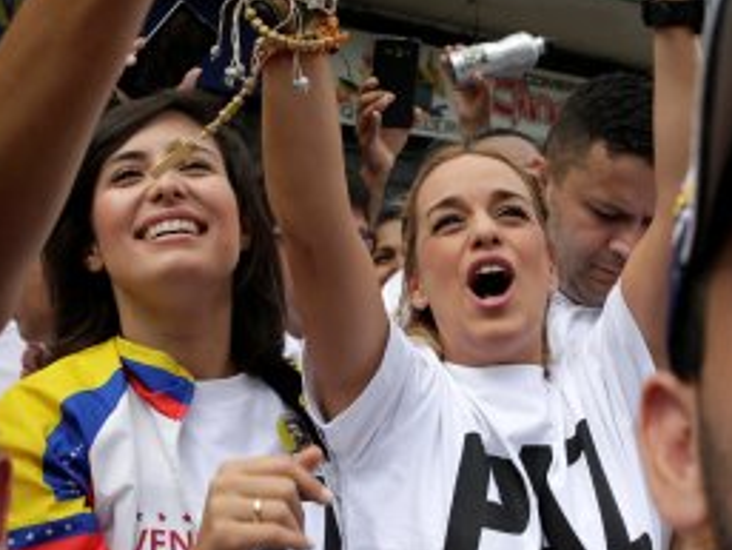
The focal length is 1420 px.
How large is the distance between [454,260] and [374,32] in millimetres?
9364

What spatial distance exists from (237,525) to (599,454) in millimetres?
898

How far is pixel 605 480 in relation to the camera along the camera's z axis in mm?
2722

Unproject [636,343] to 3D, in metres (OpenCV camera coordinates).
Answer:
(0.55, 0.14, 2.84)

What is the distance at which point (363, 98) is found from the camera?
14.7 ft

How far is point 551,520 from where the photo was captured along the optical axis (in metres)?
2.63

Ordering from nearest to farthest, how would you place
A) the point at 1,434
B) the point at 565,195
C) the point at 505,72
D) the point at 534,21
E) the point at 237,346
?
the point at 1,434 → the point at 237,346 → the point at 565,195 → the point at 505,72 → the point at 534,21

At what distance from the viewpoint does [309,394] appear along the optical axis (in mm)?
2755

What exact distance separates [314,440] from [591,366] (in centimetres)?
60

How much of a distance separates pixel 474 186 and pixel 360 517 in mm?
904

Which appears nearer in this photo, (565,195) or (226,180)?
(226,180)

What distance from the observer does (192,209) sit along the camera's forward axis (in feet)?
9.63

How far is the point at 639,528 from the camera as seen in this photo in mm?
2670

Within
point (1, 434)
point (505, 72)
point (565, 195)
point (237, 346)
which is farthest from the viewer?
point (505, 72)

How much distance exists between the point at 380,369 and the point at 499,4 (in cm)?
1030

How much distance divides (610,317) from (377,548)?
0.72 m

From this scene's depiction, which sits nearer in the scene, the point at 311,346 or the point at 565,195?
the point at 311,346

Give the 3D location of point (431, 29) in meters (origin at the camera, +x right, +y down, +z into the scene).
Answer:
(0.60, -2.21, 12.81)

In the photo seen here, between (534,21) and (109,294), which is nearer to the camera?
(109,294)

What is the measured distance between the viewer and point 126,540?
97.6 inches

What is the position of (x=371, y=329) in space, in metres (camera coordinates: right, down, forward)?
(0.01, 0.10, 2.59)

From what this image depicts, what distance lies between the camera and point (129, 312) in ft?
9.52

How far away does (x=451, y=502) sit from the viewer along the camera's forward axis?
259 cm
